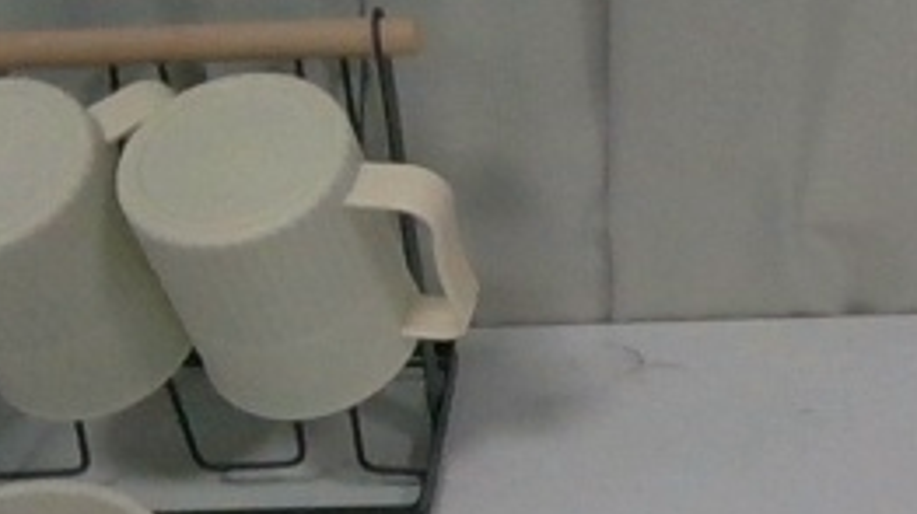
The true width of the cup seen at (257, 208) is ninety millimetres.
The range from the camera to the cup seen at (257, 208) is four hundred twenty-two millimetres.
